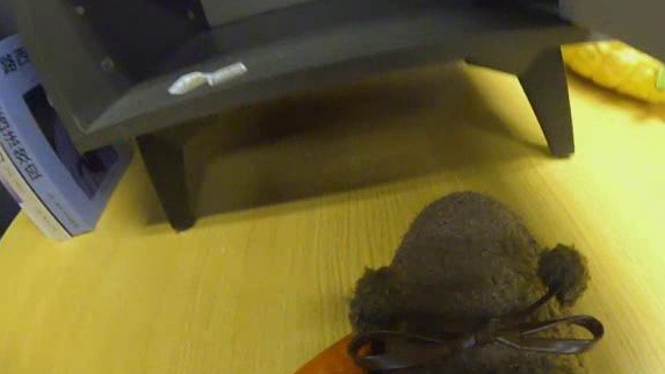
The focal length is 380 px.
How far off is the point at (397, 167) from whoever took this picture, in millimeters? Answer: 287 mm
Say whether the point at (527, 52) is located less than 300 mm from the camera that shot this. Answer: yes
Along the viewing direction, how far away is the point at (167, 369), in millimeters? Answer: 196 mm
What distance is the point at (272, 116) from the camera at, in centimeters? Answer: 41.7 cm
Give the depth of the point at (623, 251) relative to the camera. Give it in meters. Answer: 0.170 m
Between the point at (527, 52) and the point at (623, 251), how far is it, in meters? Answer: 0.148 m
